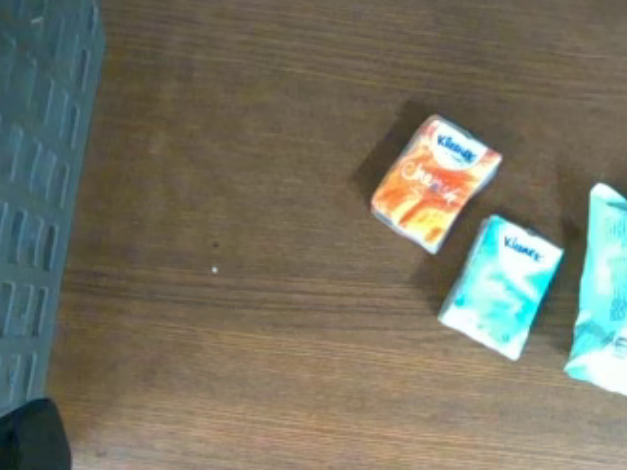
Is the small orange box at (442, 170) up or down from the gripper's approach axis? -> down
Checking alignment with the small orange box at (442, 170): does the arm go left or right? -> right
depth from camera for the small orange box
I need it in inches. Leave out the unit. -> 15.6
